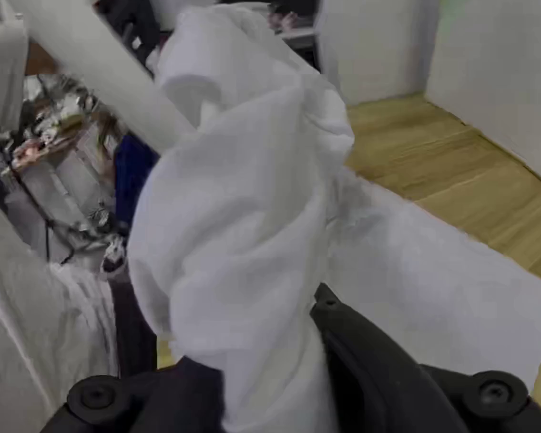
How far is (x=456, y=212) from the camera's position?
0.378m

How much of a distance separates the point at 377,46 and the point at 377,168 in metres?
0.367

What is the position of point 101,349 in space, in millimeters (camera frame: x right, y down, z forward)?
(-251, 207, 331)

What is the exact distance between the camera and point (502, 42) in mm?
334

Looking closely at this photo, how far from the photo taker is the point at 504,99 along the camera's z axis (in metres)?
0.389

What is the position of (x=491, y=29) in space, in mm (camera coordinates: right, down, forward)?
(469, -375, 343)

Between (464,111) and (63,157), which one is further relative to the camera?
(63,157)

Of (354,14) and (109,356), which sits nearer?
(109,356)

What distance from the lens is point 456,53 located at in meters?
0.467

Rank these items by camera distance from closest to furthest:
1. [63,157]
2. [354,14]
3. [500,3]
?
[500,3] < [354,14] < [63,157]

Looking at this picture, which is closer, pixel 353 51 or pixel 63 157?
pixel 353 51

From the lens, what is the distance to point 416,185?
44.0 centimetres

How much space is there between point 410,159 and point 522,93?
29.1 centimetres

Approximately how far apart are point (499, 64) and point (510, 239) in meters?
0.377

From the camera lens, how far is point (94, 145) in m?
1.216

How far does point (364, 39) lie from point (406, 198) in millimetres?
445

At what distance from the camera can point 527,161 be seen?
38.2 cm

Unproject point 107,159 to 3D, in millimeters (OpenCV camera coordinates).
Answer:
(-820, -247, 1188)

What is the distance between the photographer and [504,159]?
1.392ft

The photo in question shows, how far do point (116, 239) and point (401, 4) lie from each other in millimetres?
1436

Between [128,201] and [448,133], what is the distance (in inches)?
46.26

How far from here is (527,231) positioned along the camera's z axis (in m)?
0.309

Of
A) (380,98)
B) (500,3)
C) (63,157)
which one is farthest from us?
(63,157)
